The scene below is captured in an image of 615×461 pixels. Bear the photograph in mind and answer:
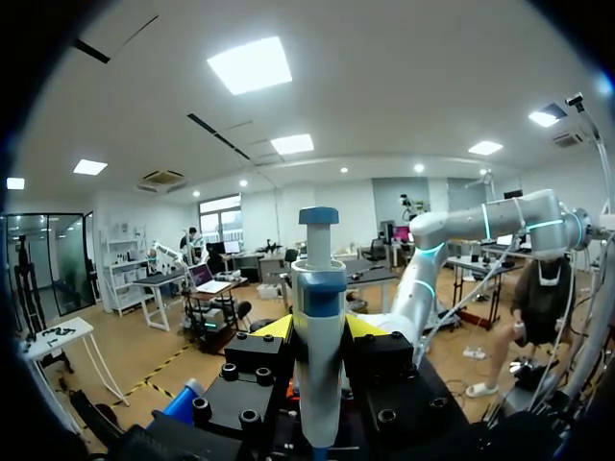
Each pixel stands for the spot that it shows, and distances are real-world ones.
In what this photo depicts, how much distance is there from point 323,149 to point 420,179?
134.53 inches

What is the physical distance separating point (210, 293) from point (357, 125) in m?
2.773

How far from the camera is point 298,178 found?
15.625 feet

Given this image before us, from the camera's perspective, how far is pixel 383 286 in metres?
1.866

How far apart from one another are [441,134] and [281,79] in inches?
104.81

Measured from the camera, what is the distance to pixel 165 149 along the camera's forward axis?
6.883ft

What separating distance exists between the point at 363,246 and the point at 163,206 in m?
5.545

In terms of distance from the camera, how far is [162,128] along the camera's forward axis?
160.2 cm

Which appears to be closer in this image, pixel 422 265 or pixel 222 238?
pixel 422 265

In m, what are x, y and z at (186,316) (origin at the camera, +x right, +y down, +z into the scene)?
(-1.873, 1.094, 2.350)

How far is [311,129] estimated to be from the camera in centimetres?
254.2

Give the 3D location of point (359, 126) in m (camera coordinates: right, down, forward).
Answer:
(0.600, -1.616, 2.526)

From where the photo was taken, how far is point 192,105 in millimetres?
1438

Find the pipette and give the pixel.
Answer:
[319, 289]

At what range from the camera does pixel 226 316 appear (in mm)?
2465

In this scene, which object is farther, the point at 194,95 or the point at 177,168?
the point at 177,168

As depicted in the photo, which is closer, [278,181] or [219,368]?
[219,368]

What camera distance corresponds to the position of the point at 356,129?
261.5cm
